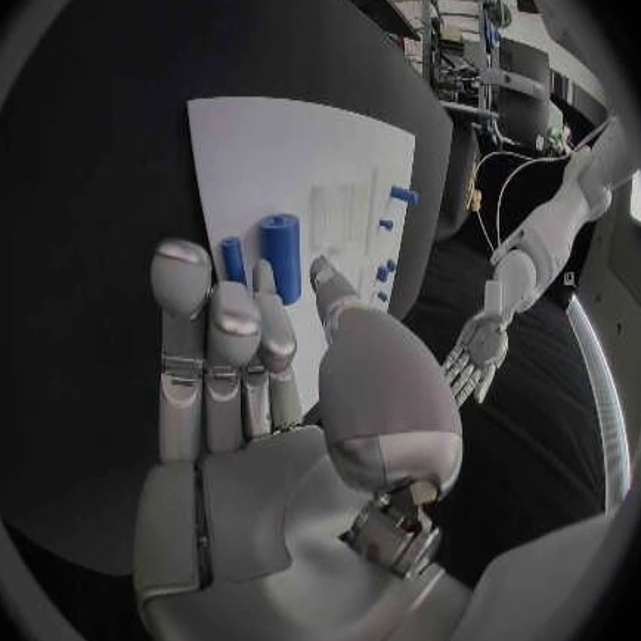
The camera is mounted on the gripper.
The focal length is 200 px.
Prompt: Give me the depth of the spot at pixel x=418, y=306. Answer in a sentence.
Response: The depth of the spot at pixel x=418, y=306 is 1299 mm.

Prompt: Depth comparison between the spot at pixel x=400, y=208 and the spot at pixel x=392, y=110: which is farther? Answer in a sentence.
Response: Comparing the spot at pixel x=392, y=110 and the spot at pixel x=400, y=208, the more distant object is the spot at pixel x=400, y=208.

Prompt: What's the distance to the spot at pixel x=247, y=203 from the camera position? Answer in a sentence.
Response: The scene depth at the spot at pixel x=247, y=203 is 139 mm.

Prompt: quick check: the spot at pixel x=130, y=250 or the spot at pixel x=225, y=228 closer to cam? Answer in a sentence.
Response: Between the spot at pixel x=130, y=250 and the spot at pixel x=225, y=228, the one more in the foreground is the spot at pixel x=130, y=250.

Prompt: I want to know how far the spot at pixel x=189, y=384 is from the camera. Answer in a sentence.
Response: Along the camera's viewing axis, the spot at pixel x=189, y=384 is 71 mm out.

